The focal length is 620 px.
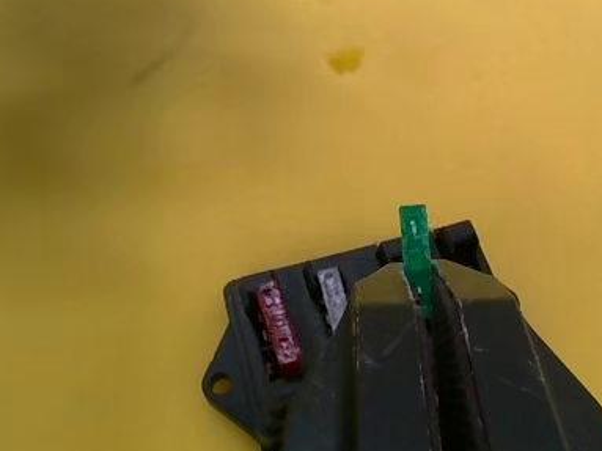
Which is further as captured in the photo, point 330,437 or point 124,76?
point 124,76

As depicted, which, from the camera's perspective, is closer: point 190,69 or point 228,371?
point 228,371

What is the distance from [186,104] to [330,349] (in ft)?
0.44

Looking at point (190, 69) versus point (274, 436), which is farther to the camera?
point (190, 69)

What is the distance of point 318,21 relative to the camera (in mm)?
211

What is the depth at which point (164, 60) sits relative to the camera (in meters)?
0.20

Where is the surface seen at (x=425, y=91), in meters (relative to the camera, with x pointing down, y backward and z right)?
(-0.043, -0.196, 0.040)

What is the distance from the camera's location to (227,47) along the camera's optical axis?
20.4cm

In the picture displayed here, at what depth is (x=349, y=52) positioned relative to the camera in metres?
0.20

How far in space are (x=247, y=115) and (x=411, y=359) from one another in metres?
0.13

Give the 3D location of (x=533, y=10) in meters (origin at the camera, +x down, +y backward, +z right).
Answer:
(-0.078, -0.214, 0.084)

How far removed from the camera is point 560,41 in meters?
0.21

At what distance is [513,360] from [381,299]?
0.02 meters

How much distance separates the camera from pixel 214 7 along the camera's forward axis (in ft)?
0.70

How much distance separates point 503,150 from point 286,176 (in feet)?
0.22

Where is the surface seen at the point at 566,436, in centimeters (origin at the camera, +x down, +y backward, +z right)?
(2.2, -6.1, 2.7)

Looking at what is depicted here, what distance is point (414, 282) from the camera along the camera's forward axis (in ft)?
0.29

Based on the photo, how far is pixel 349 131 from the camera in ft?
0.62

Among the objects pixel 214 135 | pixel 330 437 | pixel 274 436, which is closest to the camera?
pixel 330 437

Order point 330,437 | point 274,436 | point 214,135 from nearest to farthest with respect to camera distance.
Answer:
point 330,437 → point 274,436 → point 214,135

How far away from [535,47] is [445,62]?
3.3 cm

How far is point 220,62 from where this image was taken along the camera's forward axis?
20.1 centimetres

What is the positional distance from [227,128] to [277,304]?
6.9cm
